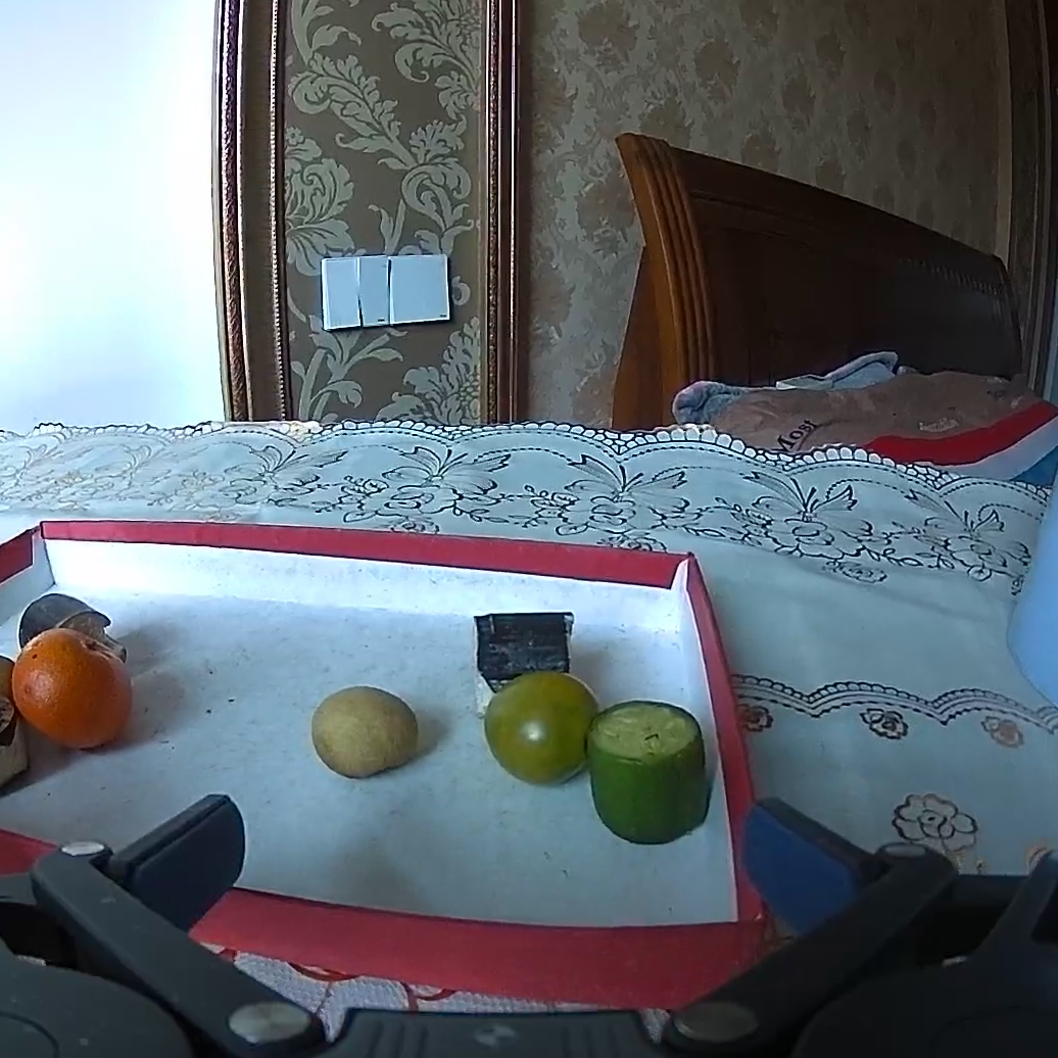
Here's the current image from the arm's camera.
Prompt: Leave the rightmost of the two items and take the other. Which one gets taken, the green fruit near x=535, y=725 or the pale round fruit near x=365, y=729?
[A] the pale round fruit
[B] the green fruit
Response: A

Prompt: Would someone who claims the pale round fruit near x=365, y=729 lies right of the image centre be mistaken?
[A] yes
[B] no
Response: A

